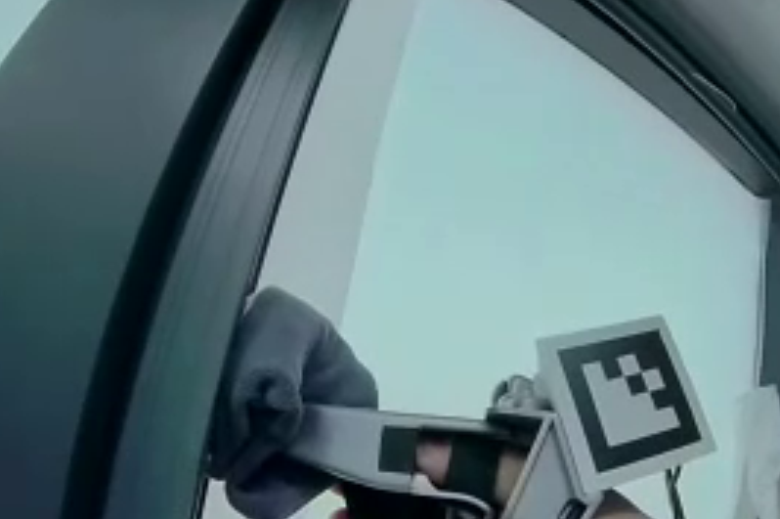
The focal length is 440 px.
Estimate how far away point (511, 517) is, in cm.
15.6
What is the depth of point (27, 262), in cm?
12.3
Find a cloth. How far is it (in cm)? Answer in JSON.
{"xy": [288, 359], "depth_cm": 19.5}
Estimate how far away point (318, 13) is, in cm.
21.8
